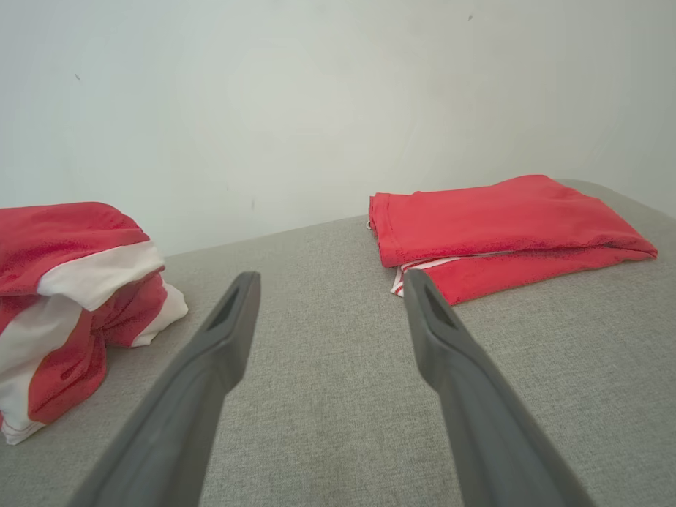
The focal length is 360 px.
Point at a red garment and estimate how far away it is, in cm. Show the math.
Location: (546, 231)
Endpoints: (380, 253), (627, 223)
Apparent size = √((627 - 380)² + (253 - 223)²) = 249 px
Actual size ≈ 20.6 cm
Depth = focal length × actual size / apparent size = 360 × 20.6 / 249 = 29.8 cm
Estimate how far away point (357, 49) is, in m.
0.51
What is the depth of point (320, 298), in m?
0.30
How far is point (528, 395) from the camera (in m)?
0.20
